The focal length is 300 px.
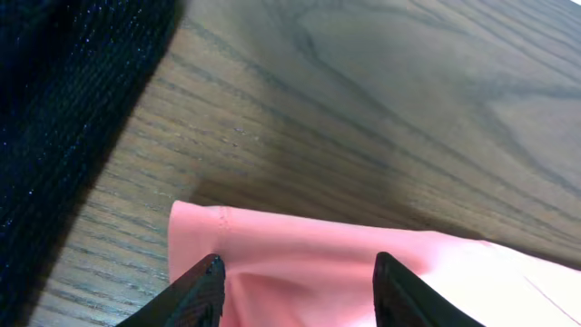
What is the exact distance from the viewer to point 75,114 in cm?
10.4

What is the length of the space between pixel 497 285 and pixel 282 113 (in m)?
0.13

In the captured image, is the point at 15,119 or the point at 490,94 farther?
the point at 490,94

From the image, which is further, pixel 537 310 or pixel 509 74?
pixel 509 74

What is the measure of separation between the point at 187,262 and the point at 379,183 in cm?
9.1

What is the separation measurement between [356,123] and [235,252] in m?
0.08

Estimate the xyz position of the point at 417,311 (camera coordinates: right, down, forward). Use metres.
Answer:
(0.026, 0.031, 0.062)

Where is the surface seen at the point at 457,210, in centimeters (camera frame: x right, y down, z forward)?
(8.2, 2.3, 14.6)

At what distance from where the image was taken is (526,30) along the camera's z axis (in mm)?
187

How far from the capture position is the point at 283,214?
12.3 cm

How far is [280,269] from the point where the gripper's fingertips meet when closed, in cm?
2.2

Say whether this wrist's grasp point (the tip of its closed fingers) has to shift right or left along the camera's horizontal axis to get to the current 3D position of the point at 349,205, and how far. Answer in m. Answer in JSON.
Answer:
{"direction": "right", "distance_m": 0.026}

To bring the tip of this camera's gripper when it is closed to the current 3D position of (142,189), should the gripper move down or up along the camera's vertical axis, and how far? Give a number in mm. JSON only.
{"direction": "up", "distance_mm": 23}

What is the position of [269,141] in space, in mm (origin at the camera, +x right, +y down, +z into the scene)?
(-11, -10, 133)

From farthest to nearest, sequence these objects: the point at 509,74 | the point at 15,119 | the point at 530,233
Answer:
1. the point at 509,74
2. the point at 530,233
3. the point at 15,119

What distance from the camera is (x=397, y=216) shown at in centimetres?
13.9

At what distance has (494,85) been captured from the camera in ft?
0.56

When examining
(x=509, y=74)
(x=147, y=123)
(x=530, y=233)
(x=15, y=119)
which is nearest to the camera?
(x=15, y=119)

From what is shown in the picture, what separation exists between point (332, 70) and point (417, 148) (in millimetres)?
58

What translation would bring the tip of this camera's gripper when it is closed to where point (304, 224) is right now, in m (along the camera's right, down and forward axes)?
(0.006, -0.009, 0.025)

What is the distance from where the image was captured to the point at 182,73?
13.2 cm

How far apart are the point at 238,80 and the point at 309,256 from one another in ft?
0.28

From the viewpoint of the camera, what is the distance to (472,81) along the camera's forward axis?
0.17 metres

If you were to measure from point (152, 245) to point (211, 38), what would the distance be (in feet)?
0.31

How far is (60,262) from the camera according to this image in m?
0.10

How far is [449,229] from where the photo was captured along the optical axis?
0.14m

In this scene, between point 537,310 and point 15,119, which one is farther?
point 537,310
